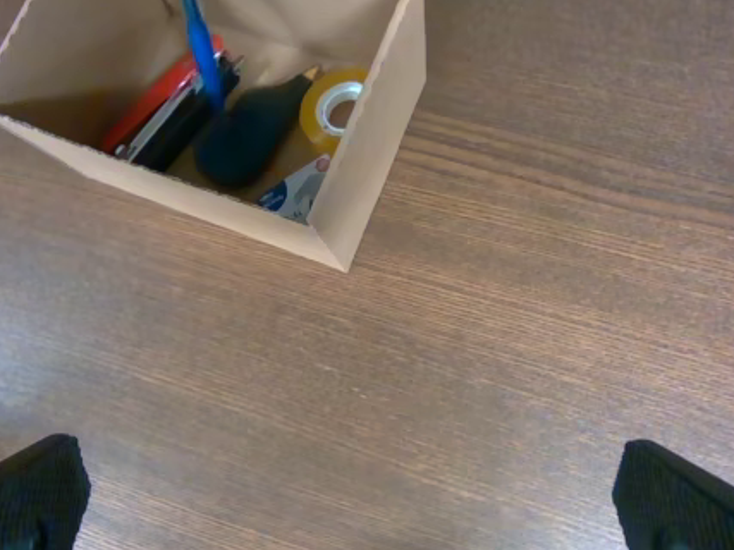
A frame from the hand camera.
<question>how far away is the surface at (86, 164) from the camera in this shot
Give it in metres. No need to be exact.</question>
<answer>0.30</answer>
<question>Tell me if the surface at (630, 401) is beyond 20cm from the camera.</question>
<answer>yes</answer>
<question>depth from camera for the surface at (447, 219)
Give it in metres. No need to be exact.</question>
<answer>0.33</answer>
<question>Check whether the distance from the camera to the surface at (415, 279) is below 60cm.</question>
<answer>yes</answer>
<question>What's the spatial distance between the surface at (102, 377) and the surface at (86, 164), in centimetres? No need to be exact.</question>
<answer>13</answer>
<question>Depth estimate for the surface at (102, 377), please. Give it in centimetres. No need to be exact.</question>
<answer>34</answer>
